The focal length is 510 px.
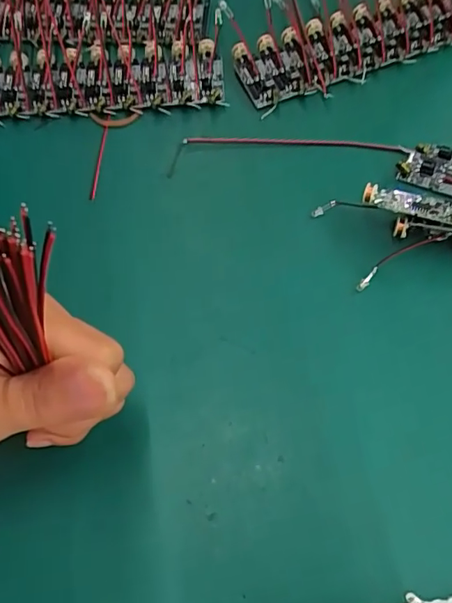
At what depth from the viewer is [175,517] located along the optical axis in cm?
19.0

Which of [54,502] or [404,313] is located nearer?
[54,502]

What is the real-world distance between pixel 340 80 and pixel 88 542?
27.0 cm

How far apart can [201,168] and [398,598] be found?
21.7cm

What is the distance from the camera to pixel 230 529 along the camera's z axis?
188 mm

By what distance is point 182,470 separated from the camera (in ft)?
0.651

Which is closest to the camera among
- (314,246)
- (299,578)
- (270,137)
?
(299,578)

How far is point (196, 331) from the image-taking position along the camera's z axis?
9.27 inches

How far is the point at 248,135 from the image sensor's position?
0.283 meters

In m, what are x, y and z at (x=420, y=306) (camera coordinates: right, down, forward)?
(0.089, 0.003, 0.230)

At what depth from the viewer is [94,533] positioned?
0.621 ft

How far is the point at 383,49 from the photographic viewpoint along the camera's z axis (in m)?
0.306

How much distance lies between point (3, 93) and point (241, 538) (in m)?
0.267

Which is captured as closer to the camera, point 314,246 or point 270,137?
point 314,246

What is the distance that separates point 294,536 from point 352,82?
24.5 cm

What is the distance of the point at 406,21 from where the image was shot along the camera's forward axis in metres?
0.315

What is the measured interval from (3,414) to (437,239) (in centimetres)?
19.6

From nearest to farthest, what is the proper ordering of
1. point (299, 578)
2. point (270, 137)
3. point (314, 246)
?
point (299, 578)
point (314, 246)
point (270, 137)

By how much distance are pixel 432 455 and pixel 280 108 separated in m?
0.201

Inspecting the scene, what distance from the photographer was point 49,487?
19.4 centimetres

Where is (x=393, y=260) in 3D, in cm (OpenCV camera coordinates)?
(7.8, -1.9, 23.7)

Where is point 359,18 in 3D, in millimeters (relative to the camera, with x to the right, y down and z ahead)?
(81, -169, 315)
